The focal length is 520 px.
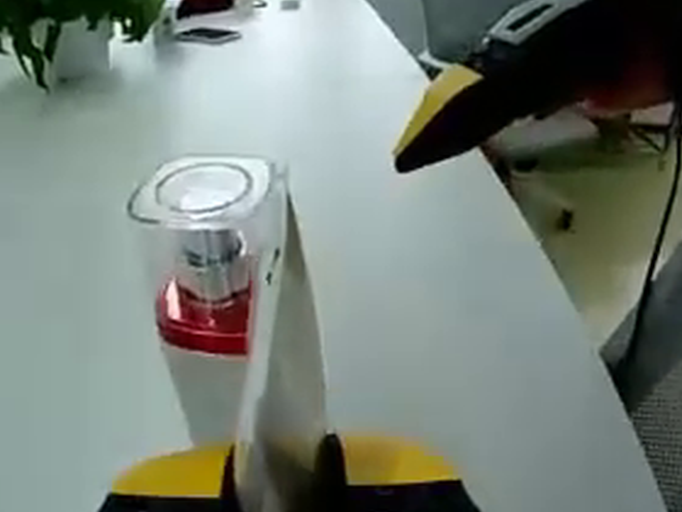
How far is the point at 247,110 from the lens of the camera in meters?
0.645

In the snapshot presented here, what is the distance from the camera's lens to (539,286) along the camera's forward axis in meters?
0.359

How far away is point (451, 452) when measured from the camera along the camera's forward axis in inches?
9.99

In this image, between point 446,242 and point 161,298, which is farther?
point 446,242

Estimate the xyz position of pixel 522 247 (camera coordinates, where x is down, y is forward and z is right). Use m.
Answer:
(-0.004, 0.397, 0.146)

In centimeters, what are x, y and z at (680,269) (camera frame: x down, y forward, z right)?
(1.4, 26.2, 20.6)

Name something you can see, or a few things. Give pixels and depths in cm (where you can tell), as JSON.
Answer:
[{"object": "pump bottle", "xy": [205, 301], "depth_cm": 14.8}, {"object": "tube", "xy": [286, 349]}]

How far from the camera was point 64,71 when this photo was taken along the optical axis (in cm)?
78.3

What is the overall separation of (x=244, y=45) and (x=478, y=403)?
889 millimetres

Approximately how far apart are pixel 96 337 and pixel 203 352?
202mm

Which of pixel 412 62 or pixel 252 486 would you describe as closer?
pixel 252 486

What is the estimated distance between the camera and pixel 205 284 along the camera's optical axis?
0.143 meters

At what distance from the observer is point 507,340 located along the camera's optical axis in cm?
31.8

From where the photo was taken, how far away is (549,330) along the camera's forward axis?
323mm

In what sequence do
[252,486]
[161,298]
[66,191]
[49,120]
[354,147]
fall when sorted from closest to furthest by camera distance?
[252,486], [161,298], [66,191], [354,147], [49,120]

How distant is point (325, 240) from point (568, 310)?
195mm

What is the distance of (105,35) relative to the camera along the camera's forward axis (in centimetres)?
80.7

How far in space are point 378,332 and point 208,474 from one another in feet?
0.789
